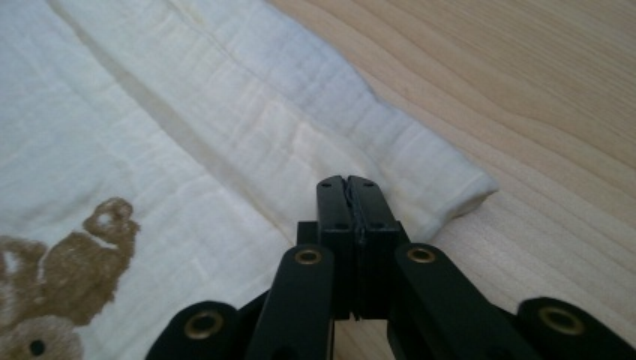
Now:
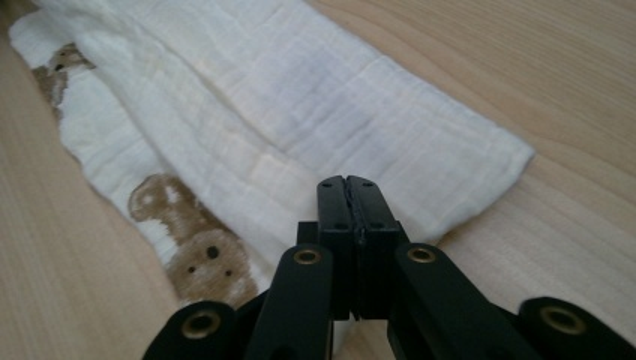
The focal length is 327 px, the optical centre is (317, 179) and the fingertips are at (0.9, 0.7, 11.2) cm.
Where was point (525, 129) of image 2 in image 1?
[498, 105]
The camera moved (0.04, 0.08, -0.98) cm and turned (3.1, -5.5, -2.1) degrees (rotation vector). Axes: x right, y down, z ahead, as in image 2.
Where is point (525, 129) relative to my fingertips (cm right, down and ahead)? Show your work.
In image 1: (498, 105)
Lens distortion: small
Without the rotation = (498, 105) rotated by (-3.1, 5.5, 2.1) degrees = (542, 127)
Parallax in x = 542 - 525 = 17 px
Pixels from centre = 542 - 317 = 225 px
Depth = (focal length * move right - pixels from centre * move ahead) / parallax = (327 * 0.04 - 225 * (-0.98)) / 17 = (13.08 - (-220.5)) / 17 = 233.58 / 17 = 13.7 cm
Right of the camera = (x - centre x) * depth / focal length = (525 - 317) * 13.7 / 327 = 8.7 cm
Down from the camera = (y - centre y) * depth / focal length = (129 - 179) * 13.7 / 327 = -2.1 cm
Offset = (right, down, depth) - fingertips = (8.7, -2.1, 13.7) - (0.9, 0.7, 11.2) = (7.8, -2.8, 2.5) cm
Between the fingers? no
